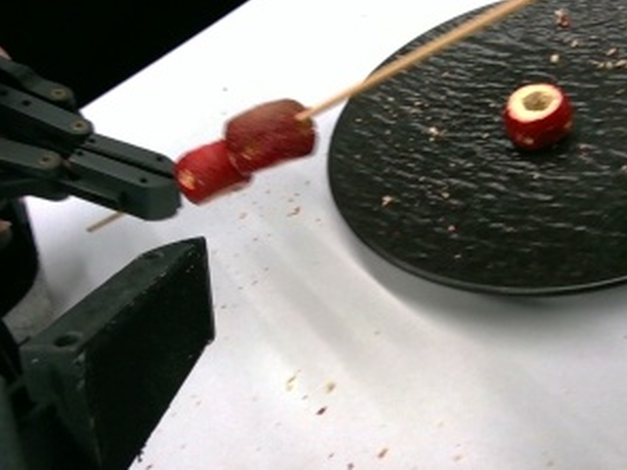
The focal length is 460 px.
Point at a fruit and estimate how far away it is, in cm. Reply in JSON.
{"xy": [538, 105], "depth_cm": 21.8}
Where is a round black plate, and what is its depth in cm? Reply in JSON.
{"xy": [498, 220], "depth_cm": 19.7}
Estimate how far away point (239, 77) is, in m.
0.400
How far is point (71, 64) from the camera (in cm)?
57.9
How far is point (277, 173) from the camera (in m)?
0.293
